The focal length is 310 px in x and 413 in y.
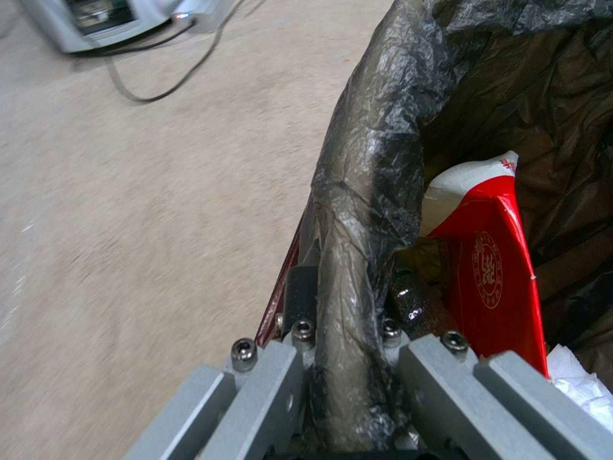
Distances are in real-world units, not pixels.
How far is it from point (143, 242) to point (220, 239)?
14.6 cm

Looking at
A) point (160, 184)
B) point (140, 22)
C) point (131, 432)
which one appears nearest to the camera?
point (131, 432)

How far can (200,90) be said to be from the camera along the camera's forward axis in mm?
742

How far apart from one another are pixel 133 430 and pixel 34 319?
0.847ft

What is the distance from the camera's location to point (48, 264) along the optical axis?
561mm

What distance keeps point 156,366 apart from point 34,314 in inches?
9.88

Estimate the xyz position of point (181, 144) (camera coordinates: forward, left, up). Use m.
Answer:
(0.659, 0.263, 0.141)

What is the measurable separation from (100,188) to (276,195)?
1.241 ft

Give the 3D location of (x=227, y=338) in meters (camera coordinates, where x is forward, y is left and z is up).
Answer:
(0.455, 0.113, -0.116)

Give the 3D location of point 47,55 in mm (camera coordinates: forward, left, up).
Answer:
(945, 792, 411)

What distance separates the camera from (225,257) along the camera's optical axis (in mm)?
516

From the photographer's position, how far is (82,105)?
0.786 m

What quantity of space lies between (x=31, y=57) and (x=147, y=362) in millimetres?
960

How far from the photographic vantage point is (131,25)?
869 millimetres

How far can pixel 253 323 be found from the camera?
45.9 cm

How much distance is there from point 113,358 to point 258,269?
23.7 cm

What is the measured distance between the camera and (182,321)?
47.5cm

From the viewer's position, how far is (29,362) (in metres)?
0.476

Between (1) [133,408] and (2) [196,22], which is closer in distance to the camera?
(1) [133,408]

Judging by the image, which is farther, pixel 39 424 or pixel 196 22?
pixel 196 22

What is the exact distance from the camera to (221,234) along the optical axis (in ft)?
1.766

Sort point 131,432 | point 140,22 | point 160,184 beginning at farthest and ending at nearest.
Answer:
point 140,22, point 160,184, point 131,432

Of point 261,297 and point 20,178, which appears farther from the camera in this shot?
point 20,178
